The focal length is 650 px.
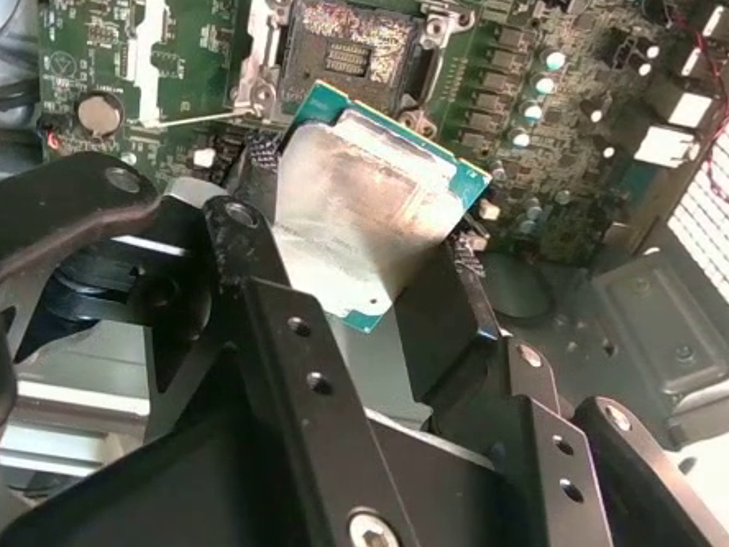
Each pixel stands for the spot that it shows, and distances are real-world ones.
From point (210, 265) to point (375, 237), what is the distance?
0.167 feet

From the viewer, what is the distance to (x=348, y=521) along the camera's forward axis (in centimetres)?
6.3

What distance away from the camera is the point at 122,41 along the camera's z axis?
0.290 m

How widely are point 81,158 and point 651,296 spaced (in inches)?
10.49

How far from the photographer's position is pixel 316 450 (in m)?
0.069

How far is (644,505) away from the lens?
0.101 metres

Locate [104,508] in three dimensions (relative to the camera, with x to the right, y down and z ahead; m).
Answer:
(-0.024, 0.022, 0.059)

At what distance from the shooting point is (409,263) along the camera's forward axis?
150 mm

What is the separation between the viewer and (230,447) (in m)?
0.073

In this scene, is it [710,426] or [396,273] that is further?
[710,426]

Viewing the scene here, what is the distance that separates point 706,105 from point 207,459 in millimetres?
296

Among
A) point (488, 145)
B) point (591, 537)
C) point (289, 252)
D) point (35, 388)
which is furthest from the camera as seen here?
point (488, 145)

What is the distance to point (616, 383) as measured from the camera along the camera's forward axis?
29.0 cm

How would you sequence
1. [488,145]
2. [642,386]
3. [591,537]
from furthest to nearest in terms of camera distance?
[488,145]
[642,386]
[591,537]

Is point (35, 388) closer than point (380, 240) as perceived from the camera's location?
No

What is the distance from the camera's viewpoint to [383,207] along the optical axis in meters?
0.142

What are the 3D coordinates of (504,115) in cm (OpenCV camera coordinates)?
(6.8, -7.7, 32.3)

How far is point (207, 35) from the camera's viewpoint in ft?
0.953

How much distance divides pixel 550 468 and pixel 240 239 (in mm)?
58

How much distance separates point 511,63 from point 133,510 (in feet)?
0.933

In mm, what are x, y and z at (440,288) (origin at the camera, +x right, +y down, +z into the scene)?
(16, 3, 142)

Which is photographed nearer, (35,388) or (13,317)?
(13,317)

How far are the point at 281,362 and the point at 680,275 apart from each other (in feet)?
0.897
